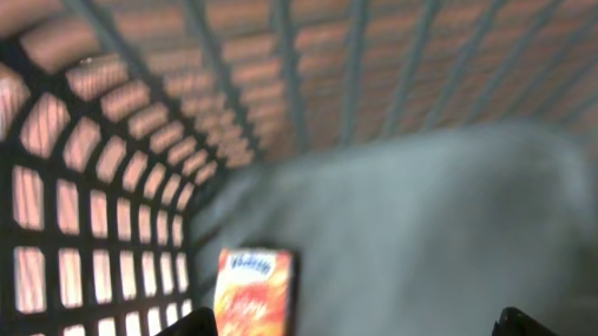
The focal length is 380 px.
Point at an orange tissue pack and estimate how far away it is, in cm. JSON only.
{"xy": [254, 277], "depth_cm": 29.1}
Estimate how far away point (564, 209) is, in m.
0.354
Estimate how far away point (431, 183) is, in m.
0.350
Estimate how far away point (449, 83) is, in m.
0.264
